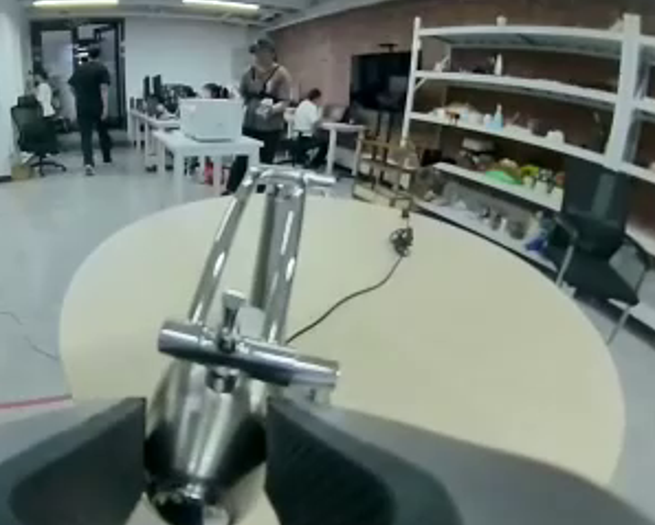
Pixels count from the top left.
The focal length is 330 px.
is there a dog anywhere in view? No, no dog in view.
By how much does the camera's distance to the spot at pixel (x=414, y=207) exceed its distance to the spot at pixel (x=478, y=251)? Measure in centimeters. Use a full sentence. The additional distance from the camera to the spot at pixel (x=414, y=207), beyond the spot at pixel (x=478, y=251), is 275.7 cm.
From this vantage point, how far off is the spot at pixel (x=5, y=374)? Measure in centimeters. Use a full sentence. The picture puts the spot at pixel (x=5, y=374) at a depth of 91.0 cm.
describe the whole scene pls A dark gripper is at the bottom of the view with a polished metal object between its jaws, above a round cream table with a black cable on it. To the right are white shelves full of assorted items and a black chair. In the background, several people are standing or sitting around white desks in a workspace.
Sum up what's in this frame A gripper holds a shiny metal object with a long looped handle over a round, pale tabletop, with people and desks in the room behind.
Has the round bench at pixel (x=469, y=324) got more than 100 cm of space between it and the camera? No
Is it the spot at pixel (x=124, y=383) or the spot at pixel (x=442, y=168) that's farther from the camera? Use a full sentence. Checking the spot at pixel (x=124, y=383) against the spot at pixel (x=442, y=168), the farther from the camera turns out to be the spot at pixel (x=442, y=168).
